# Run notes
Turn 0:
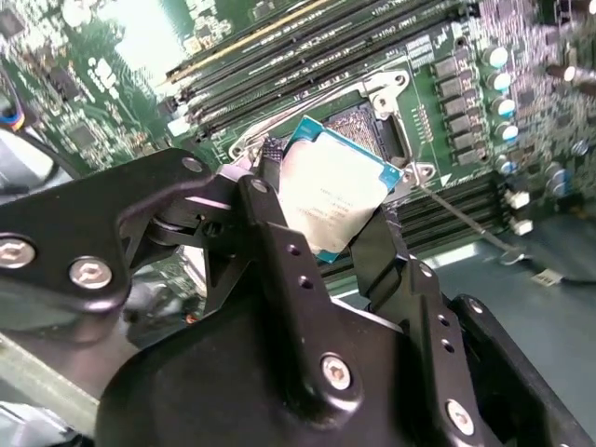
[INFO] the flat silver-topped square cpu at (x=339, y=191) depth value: 143 mm.
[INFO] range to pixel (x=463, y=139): 196 mm.
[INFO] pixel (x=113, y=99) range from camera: 192 mm.
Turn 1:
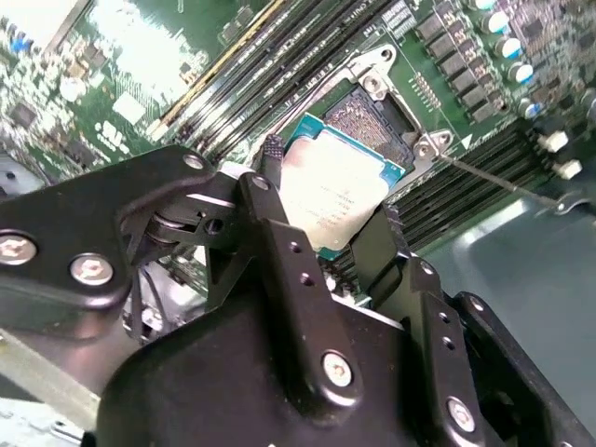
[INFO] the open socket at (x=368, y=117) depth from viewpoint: 189 mm.
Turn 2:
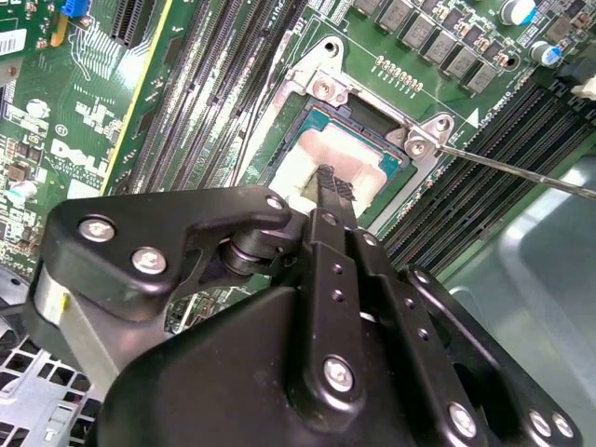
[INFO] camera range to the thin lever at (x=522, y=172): 114 mm.
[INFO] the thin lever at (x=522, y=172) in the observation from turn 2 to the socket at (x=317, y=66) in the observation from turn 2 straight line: 81 mm.
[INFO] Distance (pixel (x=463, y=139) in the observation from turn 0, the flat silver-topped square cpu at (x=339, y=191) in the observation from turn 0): 95 mm.
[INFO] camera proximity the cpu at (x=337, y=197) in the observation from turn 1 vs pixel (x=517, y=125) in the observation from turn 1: The cpu at (x=337, y=197) in the observation from turn 1.
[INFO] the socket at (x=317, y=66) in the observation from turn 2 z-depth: 141 mm.
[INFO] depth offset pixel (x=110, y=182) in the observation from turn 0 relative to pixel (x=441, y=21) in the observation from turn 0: -89 mm.
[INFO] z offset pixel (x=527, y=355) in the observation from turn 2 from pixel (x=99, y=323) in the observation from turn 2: 81 mm.
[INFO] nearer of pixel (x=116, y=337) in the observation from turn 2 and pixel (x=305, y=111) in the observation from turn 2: Pixel (x=116, y=337) in the observation from turn 2.
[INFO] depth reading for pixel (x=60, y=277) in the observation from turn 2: 67 mm.
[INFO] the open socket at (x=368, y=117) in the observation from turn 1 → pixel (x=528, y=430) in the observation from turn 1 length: 147 mm.
